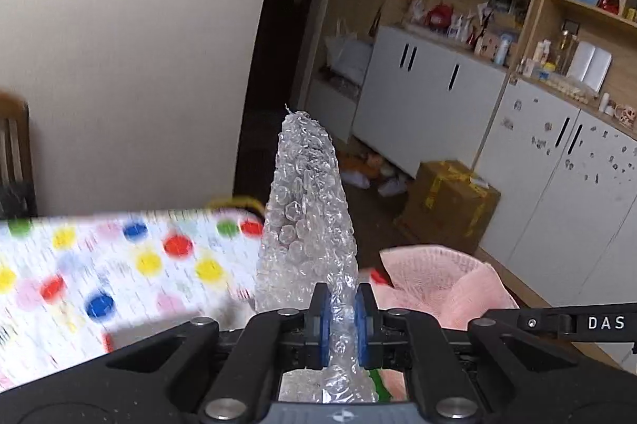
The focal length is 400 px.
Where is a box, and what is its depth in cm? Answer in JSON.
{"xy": [449, 210], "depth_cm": 171.1}
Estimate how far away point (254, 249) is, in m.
0.541
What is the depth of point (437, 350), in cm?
7.9
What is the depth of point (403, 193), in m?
2.386
